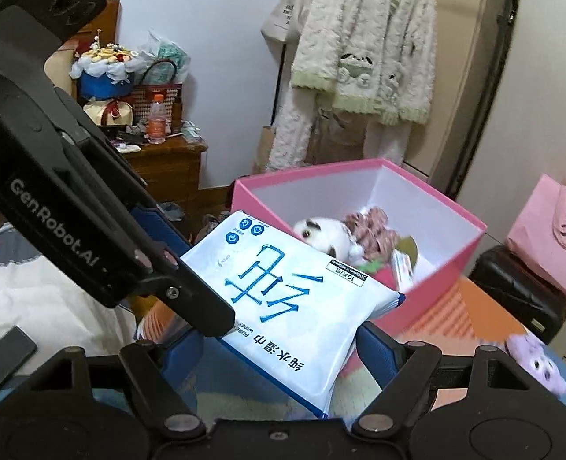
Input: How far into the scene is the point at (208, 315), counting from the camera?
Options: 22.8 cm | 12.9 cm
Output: 12.9 cm
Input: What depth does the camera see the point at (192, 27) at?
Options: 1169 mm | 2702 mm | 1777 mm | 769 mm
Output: 1169 mm
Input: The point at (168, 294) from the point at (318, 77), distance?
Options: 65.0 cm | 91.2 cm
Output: 91.2 cm
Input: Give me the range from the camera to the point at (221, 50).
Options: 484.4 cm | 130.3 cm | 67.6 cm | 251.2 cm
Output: 130.3 cm
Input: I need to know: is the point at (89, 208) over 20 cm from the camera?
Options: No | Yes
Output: No
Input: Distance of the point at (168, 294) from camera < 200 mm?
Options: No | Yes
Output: Yes
